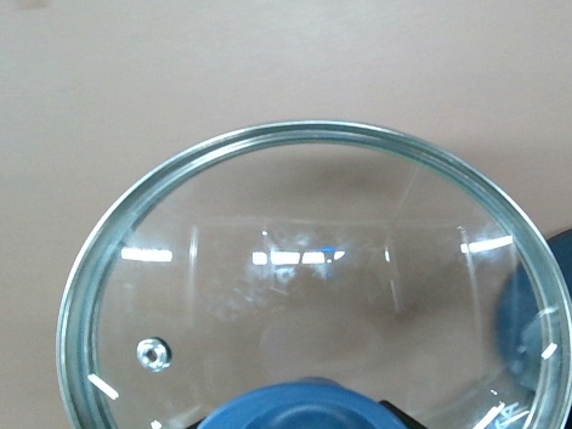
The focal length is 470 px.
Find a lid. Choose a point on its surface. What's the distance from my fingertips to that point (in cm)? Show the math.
Where the fingertips would meet: pixel (315, 403), depth: about 16.4 cm
Lid: pixel (343, 253), depth: about 30.4 cm
Ahead = object depth - fingertip depth = 30.4 - 16.4 = 14.0 cm
Right of the fingertips: about 0.9 cm
Down from the fingertips: about -4.4 cm
Straight-line distance = sqrt(ahead^2 + right^2 + down^2) = sqrt(14.0^2 + 0.9^2 + (-4.4)^2) = 14.7 cm
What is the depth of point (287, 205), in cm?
32.1
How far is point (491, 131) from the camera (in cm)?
32.9
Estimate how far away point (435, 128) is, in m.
0.328
